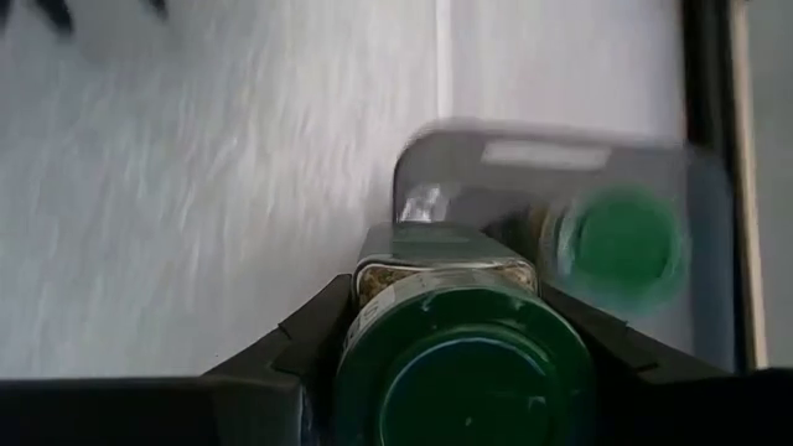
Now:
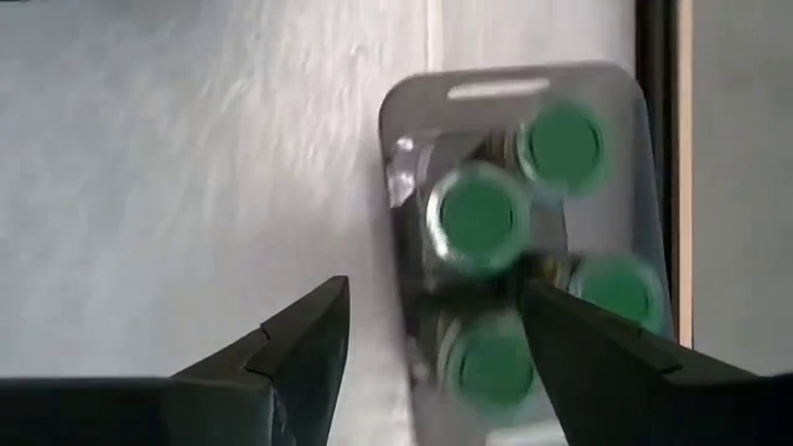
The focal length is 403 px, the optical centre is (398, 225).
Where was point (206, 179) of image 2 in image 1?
[191, 251]
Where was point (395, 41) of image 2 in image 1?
[407, 92]
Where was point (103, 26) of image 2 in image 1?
[82, 82]
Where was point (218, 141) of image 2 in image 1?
[206, 208]
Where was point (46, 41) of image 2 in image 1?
[18, 100]
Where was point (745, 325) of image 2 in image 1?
out of view
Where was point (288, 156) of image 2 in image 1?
[285, 224]
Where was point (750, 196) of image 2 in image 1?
out of view
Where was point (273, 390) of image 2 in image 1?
on the gripper
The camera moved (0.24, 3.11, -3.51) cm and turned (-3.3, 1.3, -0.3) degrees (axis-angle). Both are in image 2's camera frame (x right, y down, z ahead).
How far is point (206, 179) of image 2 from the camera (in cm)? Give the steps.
Match in image 1: (191, 251)
Lens distortion: small
Corrected for the turn = (191, 251) rotated by (3.3, -1.3, 0.3) degrees = (180, 227)
Parallax in y = 227 - 179 = 48 px
Pixels from centre = 227 - 225 = 2 px
Depth = (focal length * move down - pixels from centre * move ahead) / parallax = (403 * 3.11 - 2 * (-3.51)) / 48 = (1253.33 - (-7.02)) / 48 = 1260.35 / 48 = 26.3 cm
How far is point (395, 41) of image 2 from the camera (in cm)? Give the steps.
Match in image 1: (407, 92)
Lens distortion: small
Corrected for the turn = (407, 92) rotated by (3.3, -1.3, 0.3) degrees = (399, 66)
Parallax in y = 66 - 41 = 25 px
Pixels from centre = 66 - 225 = -159 px
Depth = (focal length * move down - pixels from centre * move ahead) / parallax = (403 * 3.11 - (-159) * (-3.51)) / 25 = (1253.33 - 558.09) / 25 = 695.24 / 25 = 27.8 cm
